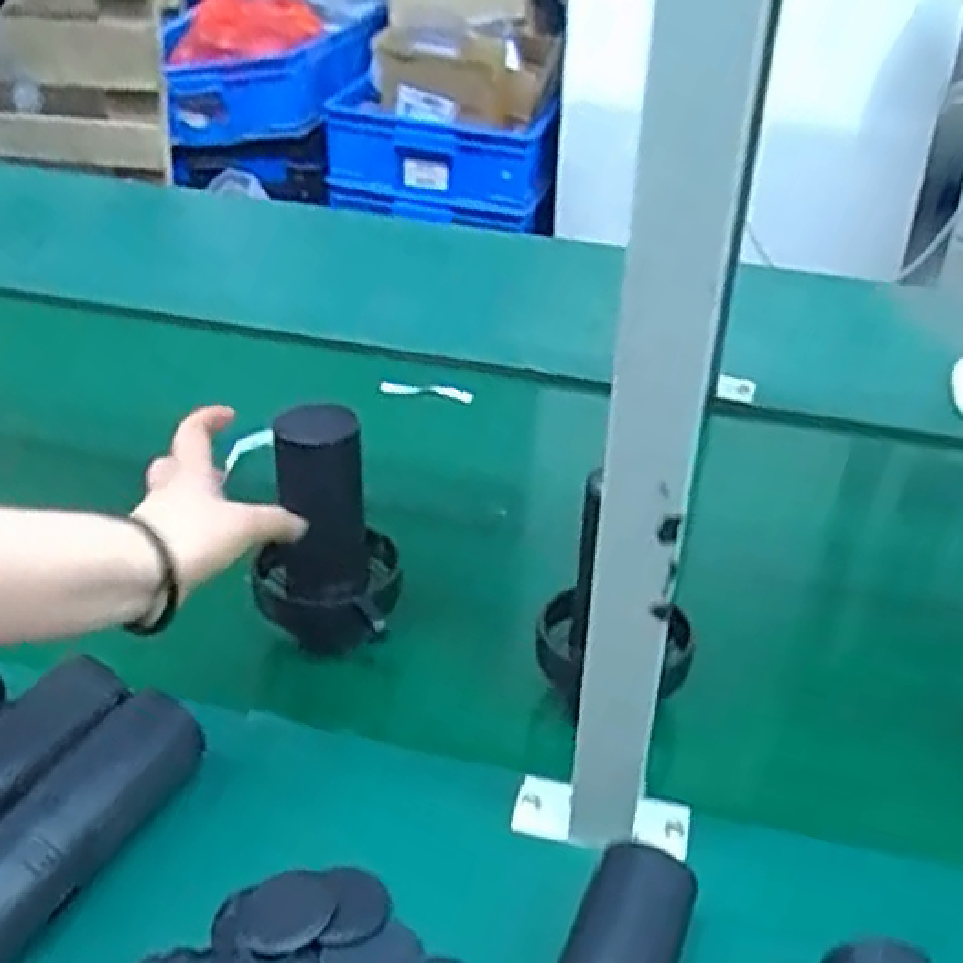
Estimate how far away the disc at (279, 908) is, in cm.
58.6
